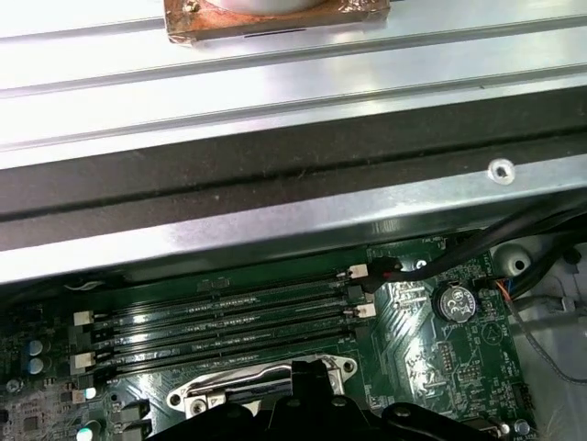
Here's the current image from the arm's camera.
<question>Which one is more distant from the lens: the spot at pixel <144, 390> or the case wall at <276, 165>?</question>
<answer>the spot at pixel <144, 390></answer>
